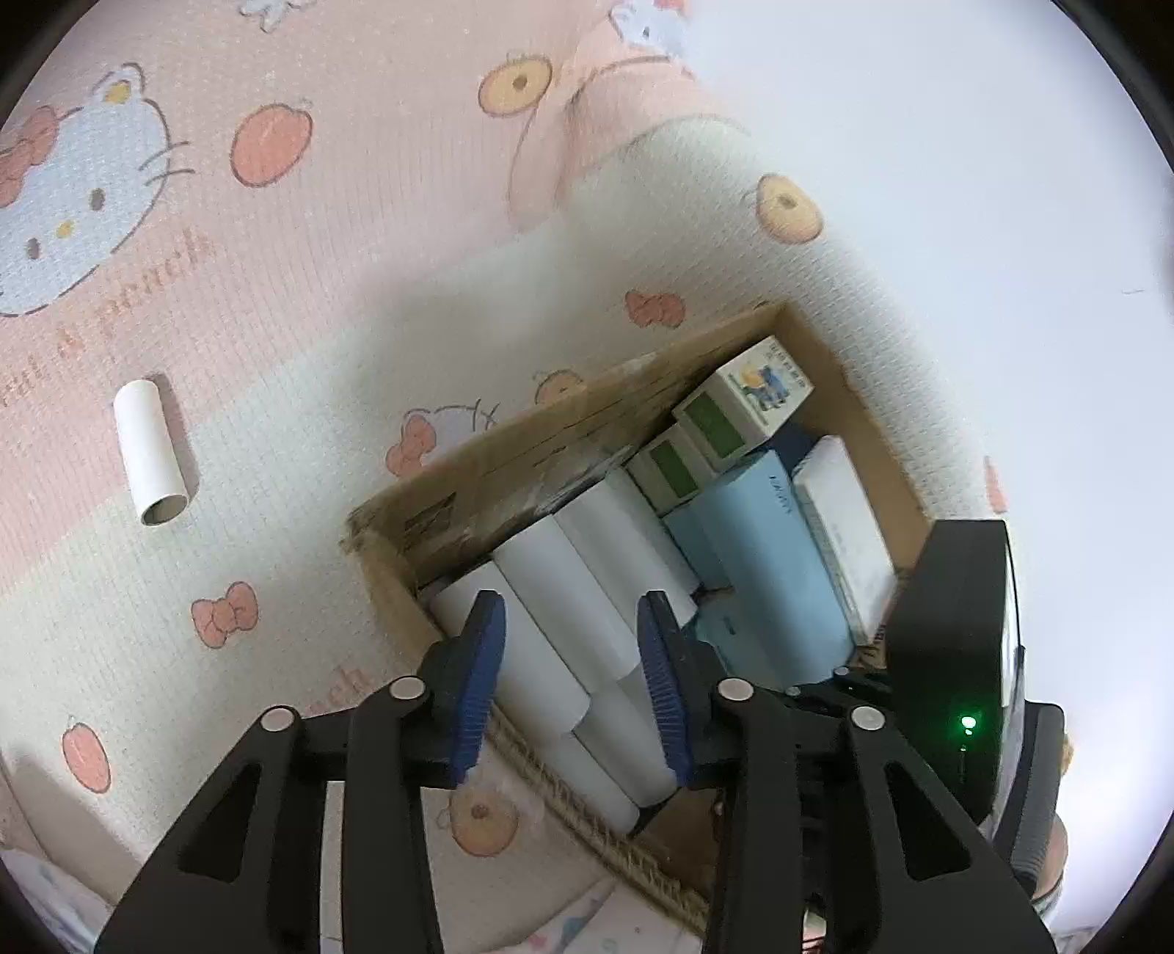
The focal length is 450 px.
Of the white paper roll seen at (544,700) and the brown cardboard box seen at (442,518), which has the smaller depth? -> brown cardboard box
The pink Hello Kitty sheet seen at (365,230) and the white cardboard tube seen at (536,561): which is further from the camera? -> pink Hello Kitty sheet
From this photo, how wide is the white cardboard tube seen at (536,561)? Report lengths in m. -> 0.042
